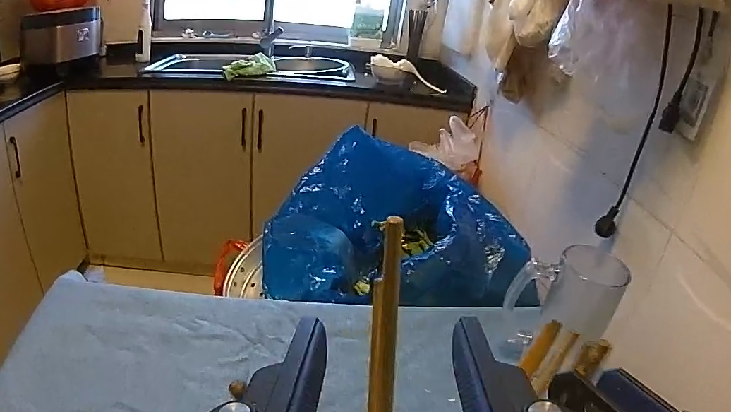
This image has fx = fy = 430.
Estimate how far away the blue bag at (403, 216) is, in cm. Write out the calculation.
True size ≈ 40.0 cm
Opposite edges: (277, 212), (507, 220)
Apparent size = √((507 − 277)² + (220 − 212)²) = 230 px
Depth = focal length × true size / apparent size = 430 × 40.0 / 230 = 74.8 cm
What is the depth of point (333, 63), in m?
1.556
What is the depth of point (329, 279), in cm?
69.8
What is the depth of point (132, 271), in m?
1.469
